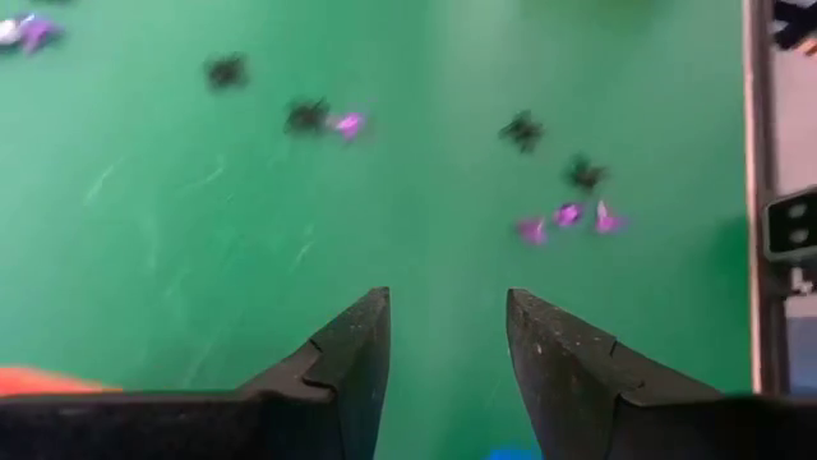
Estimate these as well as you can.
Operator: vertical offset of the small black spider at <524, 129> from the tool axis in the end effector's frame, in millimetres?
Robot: 24 up
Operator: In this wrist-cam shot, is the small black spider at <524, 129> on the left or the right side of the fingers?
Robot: right
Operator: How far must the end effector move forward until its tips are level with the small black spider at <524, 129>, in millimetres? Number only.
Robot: 214
